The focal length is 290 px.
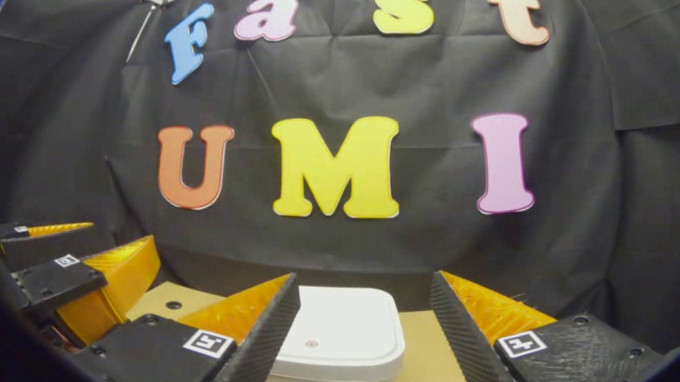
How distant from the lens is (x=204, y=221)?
80.2 cm

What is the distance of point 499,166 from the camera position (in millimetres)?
634

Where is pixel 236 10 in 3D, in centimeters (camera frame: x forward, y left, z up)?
(77.9, 42.2, 74.4)

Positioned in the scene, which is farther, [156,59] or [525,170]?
[156,59]

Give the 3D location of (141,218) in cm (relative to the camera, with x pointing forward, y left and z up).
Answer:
(83.0, 74.3, -14.5)

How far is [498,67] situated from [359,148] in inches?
19.17

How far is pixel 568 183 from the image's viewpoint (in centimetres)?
58.8

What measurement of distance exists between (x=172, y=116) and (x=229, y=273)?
0.629 meters

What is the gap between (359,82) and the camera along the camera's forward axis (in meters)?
0.730

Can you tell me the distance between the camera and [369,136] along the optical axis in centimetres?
72.6

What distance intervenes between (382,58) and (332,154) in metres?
0.351

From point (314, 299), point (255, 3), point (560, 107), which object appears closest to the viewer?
point (314, 299)

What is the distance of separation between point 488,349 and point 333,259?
706mm

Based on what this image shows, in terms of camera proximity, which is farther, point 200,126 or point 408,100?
point 200,126

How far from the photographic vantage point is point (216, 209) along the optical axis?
2.616ft

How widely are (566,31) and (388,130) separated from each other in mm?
721

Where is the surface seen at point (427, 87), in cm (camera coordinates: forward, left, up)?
(69.2, -24.0, 32.1)

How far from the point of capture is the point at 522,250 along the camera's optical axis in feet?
2.174

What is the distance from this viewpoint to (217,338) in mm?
77

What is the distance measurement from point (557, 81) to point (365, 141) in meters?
0.613

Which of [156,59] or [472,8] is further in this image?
[156,59]

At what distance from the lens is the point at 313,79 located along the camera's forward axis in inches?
29.49

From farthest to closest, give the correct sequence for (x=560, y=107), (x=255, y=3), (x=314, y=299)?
(x=255, y=3) > (x=560, y=107) > (x=314, y=299)
